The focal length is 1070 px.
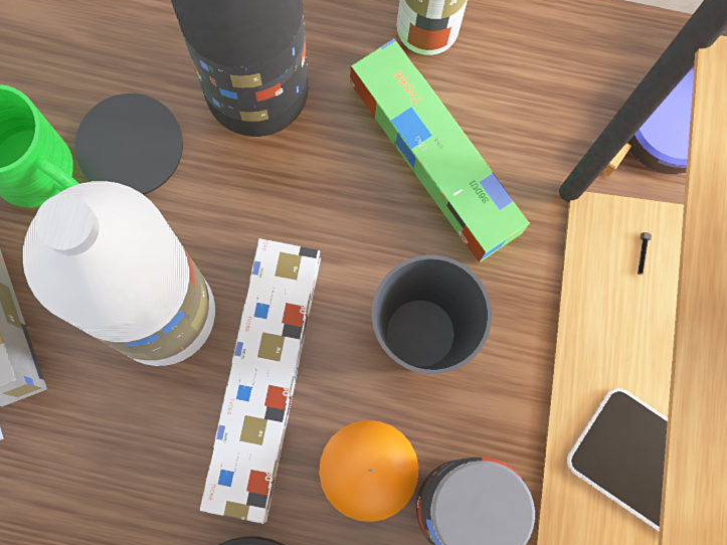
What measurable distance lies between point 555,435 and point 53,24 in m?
0.541

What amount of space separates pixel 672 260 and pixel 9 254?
54.1 centimetres

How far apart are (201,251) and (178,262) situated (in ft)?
0.684

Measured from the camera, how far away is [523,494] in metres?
0.726

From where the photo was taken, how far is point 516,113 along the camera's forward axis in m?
0.900

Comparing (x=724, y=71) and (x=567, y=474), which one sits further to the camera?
(x=567, y=474)

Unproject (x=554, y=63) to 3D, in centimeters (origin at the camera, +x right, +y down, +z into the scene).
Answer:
(16.3, -17.8, 90.9)

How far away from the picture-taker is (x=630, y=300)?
0.866m

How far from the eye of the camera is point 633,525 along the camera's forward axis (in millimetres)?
833

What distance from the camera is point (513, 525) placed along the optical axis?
28.42 inches

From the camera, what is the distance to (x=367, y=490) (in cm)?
77.3

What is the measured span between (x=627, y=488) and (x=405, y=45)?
404 millimetres

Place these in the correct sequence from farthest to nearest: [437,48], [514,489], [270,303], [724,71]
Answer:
1. [437,48]
2. [270,303]
3. [514,489]
4. [724,71]

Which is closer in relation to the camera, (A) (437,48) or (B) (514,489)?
(B) (514,489)

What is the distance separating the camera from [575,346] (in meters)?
0.858

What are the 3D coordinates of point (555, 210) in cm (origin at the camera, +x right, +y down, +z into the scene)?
(15.9, -5.1, 88.5)

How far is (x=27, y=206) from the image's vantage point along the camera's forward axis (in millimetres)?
872
